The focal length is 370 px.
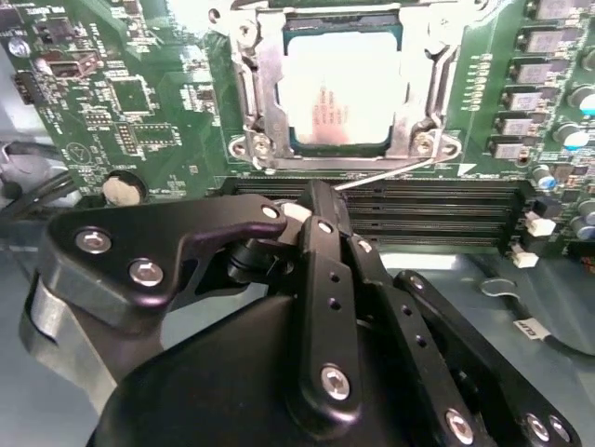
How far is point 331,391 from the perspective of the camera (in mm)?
60

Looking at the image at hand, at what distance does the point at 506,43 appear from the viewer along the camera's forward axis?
13.2cm

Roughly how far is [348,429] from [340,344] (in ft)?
0.049

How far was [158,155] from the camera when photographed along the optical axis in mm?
182

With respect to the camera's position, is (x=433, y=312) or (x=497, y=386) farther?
(x=433, y=312)

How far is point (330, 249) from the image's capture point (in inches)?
4.31

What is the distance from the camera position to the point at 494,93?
0.144m

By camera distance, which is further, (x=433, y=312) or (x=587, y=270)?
(x=587, y=270)

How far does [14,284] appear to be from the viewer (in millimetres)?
207

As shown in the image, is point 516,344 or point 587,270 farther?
point 587,270

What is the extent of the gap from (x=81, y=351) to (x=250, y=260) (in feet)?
0.167

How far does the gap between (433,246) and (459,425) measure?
140 millimetres

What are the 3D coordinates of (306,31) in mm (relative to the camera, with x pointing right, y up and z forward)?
(4, 69, 132)

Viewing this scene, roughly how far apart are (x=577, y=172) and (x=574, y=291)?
0.059 metres

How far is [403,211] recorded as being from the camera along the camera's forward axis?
0.603 feet

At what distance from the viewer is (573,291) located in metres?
0.177

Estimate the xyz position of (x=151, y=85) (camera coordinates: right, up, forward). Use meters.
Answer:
(-0.063, 0.059, 0.159)

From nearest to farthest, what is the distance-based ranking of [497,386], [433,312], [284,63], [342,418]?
[342,418] < [497,386] < [433,312] < [284,63]

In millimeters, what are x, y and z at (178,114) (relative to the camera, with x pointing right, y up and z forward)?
(-54, 49, 167)

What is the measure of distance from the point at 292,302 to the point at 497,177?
0.423 ft

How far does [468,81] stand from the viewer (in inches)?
5.60

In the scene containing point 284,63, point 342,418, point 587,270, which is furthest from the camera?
point 587,270

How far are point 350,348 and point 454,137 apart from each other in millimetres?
120
